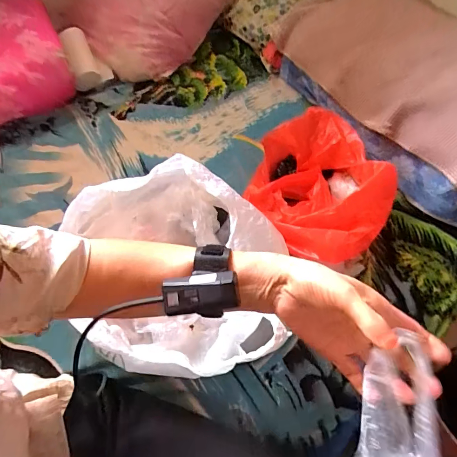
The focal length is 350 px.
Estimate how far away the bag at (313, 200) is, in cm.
66.4
